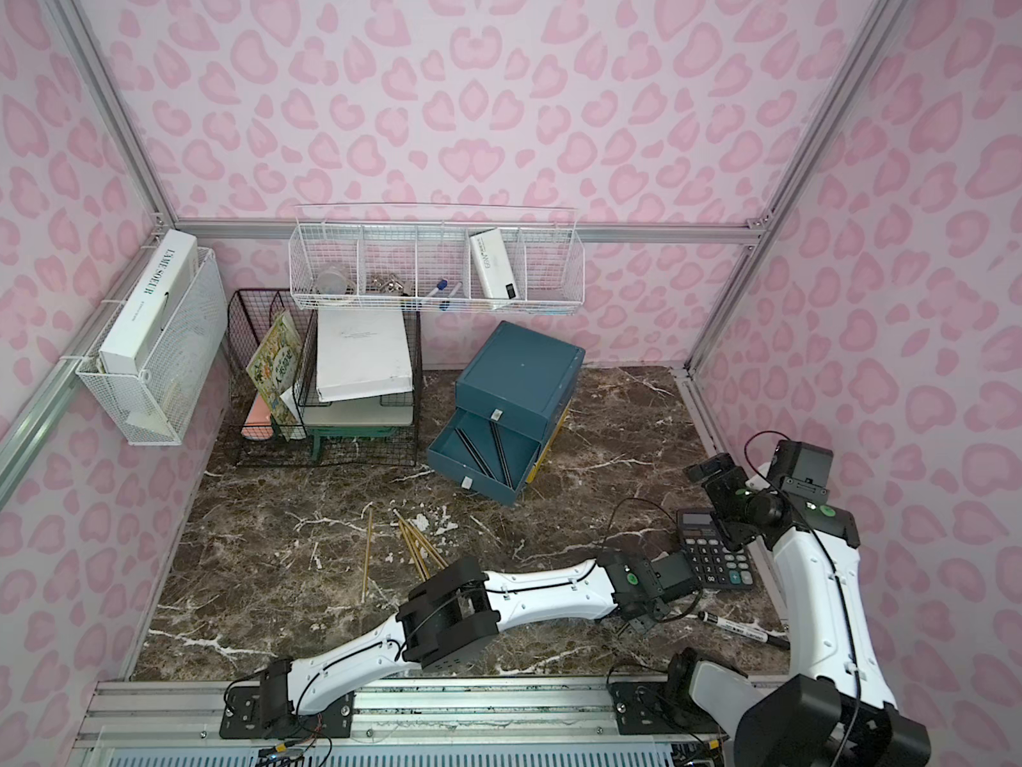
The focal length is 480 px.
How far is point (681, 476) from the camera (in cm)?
102.1
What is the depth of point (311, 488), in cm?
101.3
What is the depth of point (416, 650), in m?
0.568
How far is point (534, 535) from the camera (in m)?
0.938
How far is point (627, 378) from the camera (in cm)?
121.0
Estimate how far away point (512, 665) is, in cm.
79.4
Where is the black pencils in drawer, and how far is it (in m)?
(479, 461), 0.951 m
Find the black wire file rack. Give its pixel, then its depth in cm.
(308, 386), 94.9 cm
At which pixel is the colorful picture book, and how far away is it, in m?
(272, 369), 1.000 m
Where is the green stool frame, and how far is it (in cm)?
(316, 433), 97.7 cm
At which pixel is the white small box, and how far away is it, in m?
(489, 246), 0.926 m
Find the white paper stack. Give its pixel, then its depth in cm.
(359, 355), 90.4 cm
